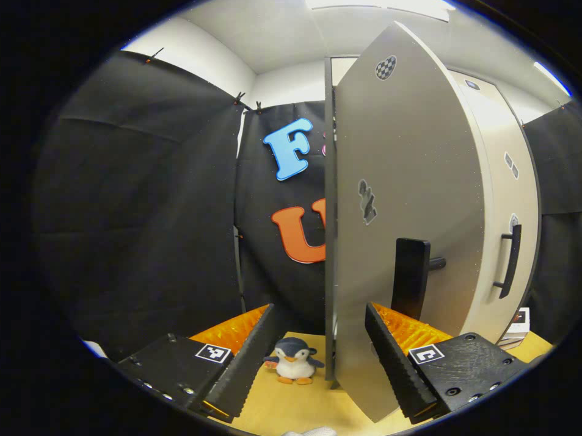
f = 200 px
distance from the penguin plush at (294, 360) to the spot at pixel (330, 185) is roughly four hundred thirty-nine millimetres
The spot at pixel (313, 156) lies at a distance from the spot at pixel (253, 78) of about one thousand one hundred sixty-six millimetres.
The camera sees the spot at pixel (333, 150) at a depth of two hundred fifty-two millimetres.
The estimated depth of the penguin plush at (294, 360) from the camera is three hundred forty-two millimetres.
